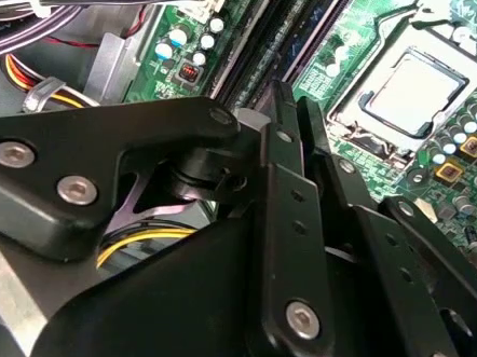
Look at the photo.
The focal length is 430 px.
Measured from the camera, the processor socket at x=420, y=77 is eight inches away.
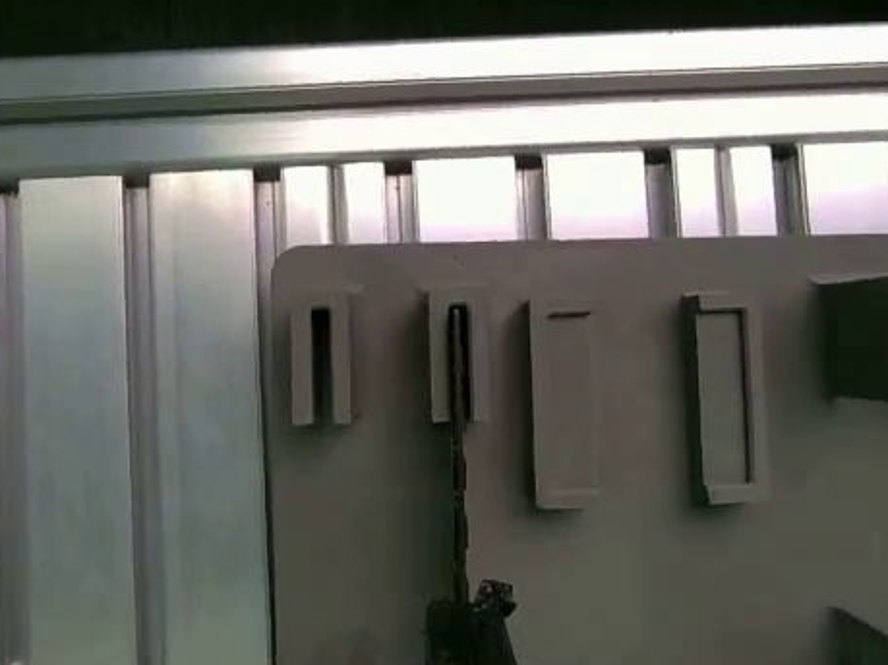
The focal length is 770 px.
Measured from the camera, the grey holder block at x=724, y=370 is eight inches away.
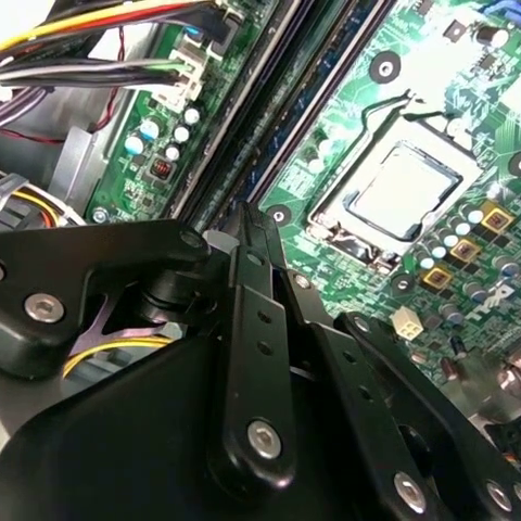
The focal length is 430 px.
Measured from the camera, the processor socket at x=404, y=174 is seven inches away.
